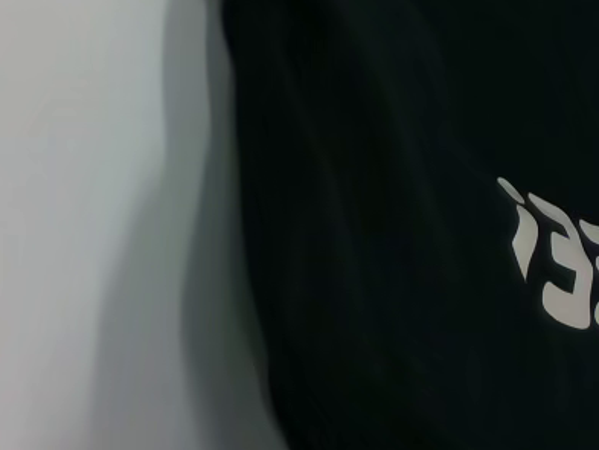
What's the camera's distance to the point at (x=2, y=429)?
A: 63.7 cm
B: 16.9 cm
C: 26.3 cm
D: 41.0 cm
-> B
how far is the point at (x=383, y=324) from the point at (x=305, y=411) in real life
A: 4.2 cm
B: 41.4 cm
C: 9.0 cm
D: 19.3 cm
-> A
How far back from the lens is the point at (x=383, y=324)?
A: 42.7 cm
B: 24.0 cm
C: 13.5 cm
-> B
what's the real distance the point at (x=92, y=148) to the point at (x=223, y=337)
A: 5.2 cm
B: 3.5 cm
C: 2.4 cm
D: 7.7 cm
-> A
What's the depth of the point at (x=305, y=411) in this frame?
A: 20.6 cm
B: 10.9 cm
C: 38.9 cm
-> A
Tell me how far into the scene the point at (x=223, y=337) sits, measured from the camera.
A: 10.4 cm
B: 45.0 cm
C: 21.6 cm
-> C
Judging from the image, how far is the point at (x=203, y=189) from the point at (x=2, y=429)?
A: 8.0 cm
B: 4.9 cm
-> A
